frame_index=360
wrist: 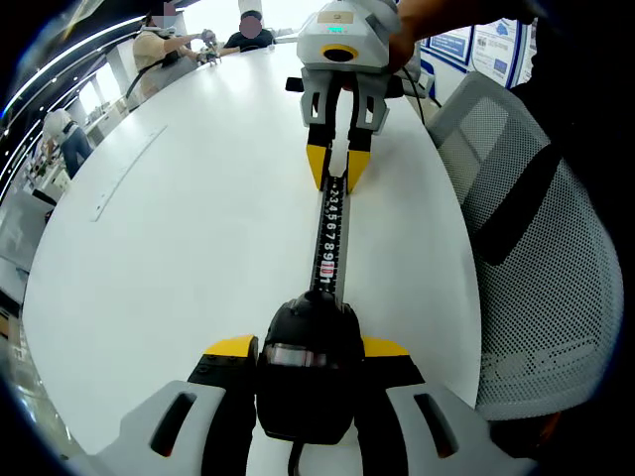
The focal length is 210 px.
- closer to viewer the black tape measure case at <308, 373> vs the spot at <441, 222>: the black tape measure case at <308, 373>
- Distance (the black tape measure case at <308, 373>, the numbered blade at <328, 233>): 5.7 inches
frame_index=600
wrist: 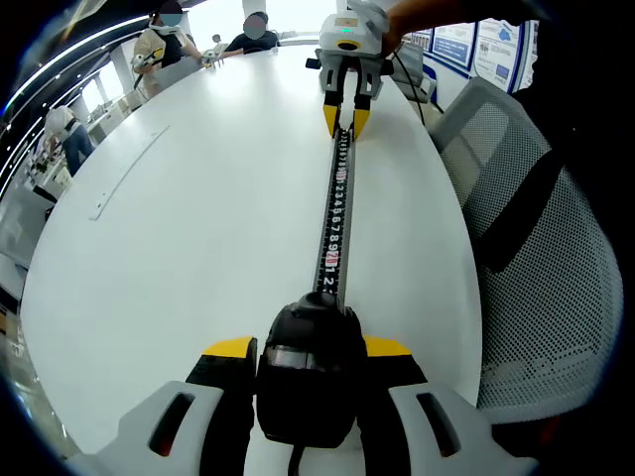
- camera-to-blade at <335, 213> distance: 8.3 inches
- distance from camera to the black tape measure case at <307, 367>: 2.8 inches
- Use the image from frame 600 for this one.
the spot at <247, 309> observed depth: 6.7 inches
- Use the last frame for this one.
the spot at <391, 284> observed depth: 7.0 inches
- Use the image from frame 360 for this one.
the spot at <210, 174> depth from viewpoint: 10.2 inches
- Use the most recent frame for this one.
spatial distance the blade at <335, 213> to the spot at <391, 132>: 8.3 inches
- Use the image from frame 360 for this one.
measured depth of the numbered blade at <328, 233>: 7.8 inches
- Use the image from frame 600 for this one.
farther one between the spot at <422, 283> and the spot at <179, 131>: the spot at <179, 131>
